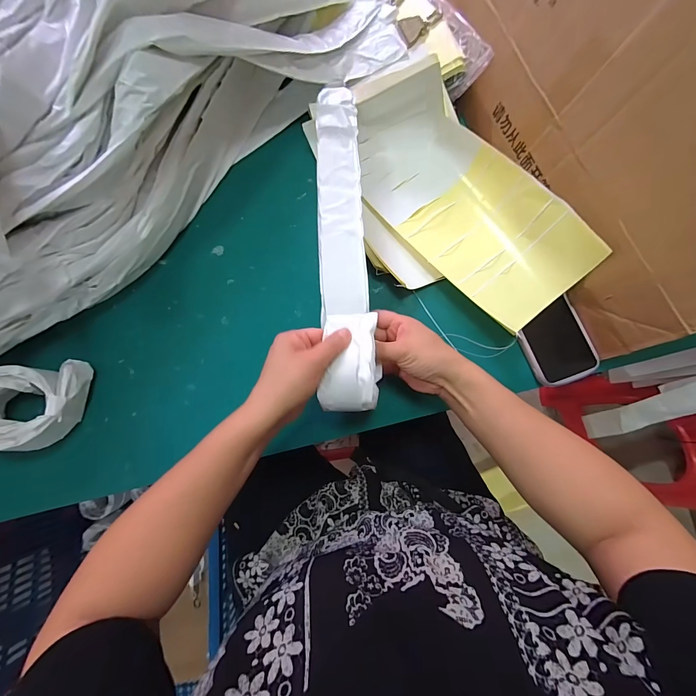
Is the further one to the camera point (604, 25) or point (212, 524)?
point (604, 25)

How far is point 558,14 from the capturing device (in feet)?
1.19

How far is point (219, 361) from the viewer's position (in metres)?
0.41

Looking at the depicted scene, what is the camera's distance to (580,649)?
178 millimetres

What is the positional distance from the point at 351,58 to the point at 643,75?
36.0 centimetres

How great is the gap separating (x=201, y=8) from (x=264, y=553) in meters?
0.66

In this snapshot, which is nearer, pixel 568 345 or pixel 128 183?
pixel 128 183

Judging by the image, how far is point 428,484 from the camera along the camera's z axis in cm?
45.9

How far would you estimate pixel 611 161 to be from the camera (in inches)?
13.72

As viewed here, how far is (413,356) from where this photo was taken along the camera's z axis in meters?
0.34

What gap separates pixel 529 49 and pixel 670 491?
1.00m

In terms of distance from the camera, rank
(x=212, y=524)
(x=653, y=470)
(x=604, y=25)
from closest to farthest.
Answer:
(x=212, y=524), (x=604, y=25), (x=653, y=470)

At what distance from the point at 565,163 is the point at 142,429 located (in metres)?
0.59

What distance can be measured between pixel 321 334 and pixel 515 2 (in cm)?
46.5

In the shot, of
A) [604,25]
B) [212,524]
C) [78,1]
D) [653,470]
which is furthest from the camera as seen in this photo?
[653,470]

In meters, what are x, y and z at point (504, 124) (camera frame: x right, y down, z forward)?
(0.213, -0.304, 0.453)

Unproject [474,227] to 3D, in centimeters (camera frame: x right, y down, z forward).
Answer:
(16.8, -15.9, 44.1)

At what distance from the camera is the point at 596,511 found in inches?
11.03

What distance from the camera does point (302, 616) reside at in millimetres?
222

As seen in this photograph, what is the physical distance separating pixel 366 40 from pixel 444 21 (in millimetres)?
113

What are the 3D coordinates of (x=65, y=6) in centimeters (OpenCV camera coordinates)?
(-30.9, -37.4, 36.4)

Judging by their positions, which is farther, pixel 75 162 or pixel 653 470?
pixel 653 470

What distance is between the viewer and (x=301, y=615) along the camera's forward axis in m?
0.22
